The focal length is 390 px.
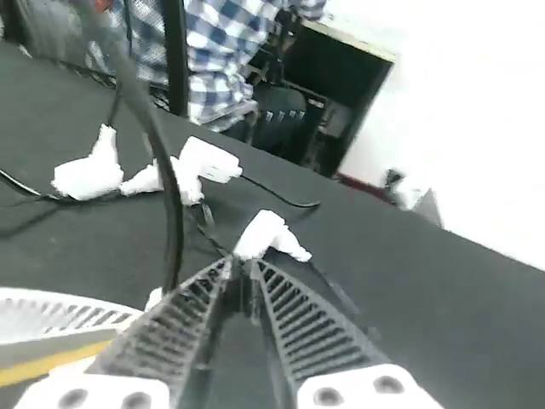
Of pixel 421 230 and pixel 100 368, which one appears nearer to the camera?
pixel 100 368

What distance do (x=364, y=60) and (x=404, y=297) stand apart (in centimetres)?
113.3

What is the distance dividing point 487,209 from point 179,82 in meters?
1.184

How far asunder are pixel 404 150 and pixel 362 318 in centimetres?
124.3

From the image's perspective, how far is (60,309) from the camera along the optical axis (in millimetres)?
119

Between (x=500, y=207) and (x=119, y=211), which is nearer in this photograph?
(x=119, y=211)

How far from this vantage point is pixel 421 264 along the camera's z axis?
0.400 metres

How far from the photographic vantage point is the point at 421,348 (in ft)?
1.042

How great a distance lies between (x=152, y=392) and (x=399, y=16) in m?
1.451

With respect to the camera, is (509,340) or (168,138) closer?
(509,340)

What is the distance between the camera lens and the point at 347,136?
58.65 inches

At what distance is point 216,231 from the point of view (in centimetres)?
35.5

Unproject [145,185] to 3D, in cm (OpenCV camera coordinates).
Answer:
(-11.6, -1.4, 36.7)

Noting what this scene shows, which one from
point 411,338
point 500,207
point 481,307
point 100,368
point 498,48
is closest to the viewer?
point 100,368

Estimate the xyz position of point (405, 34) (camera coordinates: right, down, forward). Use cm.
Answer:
(46.1, -55.2, 129.5)

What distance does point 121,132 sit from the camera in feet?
1.414

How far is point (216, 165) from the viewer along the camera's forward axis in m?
0.375

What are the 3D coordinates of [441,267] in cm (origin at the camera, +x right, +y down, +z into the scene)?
(18.1, 7.0, 40.5)

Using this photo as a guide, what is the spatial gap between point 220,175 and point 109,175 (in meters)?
0.102

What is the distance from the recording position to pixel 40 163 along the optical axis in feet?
1.183

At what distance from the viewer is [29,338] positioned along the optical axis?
111 mm

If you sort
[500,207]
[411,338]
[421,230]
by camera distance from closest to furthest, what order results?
[411,338], [421,230], [500,207]

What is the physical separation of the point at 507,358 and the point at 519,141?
1120 millimetres
